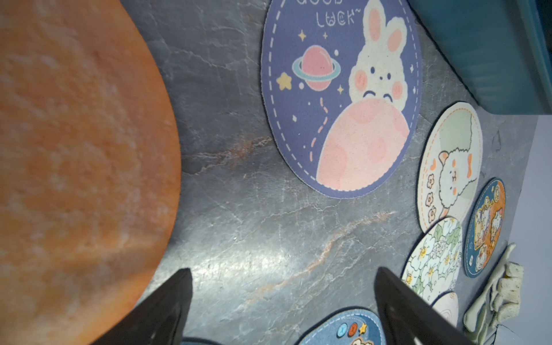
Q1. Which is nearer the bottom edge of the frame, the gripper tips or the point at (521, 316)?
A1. The point at (521, 316)

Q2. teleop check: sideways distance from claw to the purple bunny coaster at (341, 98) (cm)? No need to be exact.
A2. Right by 5 cm

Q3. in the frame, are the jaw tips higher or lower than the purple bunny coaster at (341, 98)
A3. Lower

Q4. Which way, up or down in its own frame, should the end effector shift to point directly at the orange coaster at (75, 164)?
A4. Up

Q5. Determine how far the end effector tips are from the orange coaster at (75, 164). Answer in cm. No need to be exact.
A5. ~10 cm

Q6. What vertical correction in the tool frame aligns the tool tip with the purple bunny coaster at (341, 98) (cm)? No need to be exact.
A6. Up by 7 cm

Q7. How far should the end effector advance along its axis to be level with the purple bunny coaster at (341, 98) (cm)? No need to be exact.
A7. ~10 cm

